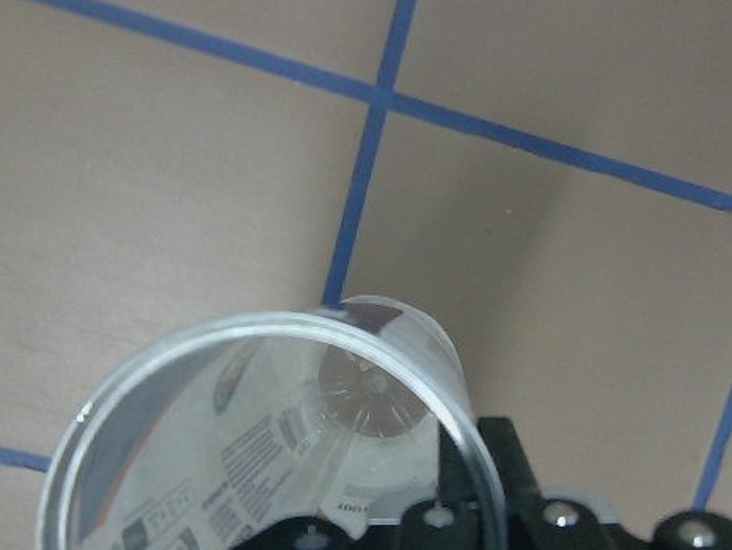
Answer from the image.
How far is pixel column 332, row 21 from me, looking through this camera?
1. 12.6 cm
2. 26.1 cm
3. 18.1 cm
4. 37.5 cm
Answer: 4
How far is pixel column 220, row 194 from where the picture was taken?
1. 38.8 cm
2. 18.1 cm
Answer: 1
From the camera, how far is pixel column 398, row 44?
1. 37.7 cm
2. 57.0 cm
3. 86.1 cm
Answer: 1
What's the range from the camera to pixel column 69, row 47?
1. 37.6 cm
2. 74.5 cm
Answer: 1
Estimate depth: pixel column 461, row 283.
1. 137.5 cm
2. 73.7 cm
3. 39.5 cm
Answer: 3
